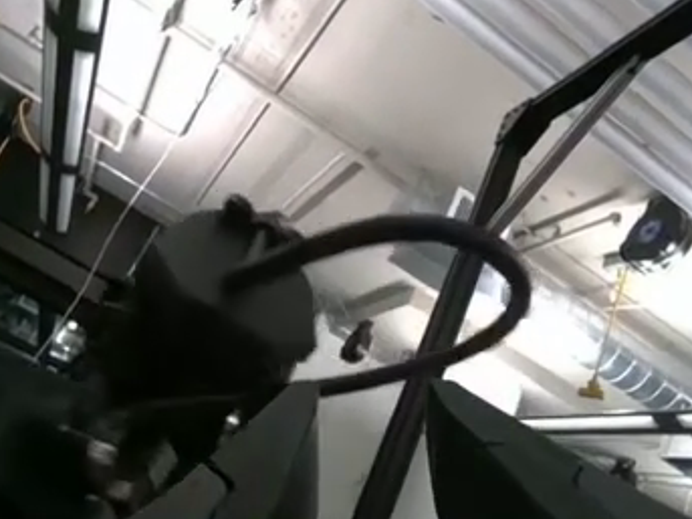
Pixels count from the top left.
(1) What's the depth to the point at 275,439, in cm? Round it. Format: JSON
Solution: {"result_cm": 8}
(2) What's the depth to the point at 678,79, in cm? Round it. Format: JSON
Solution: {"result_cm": 74}
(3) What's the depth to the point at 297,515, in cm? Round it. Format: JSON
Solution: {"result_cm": 7}
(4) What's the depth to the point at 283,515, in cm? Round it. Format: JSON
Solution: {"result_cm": 6}
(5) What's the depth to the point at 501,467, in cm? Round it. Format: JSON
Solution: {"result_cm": 7}
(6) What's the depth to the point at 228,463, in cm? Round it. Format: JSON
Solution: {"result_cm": 7}
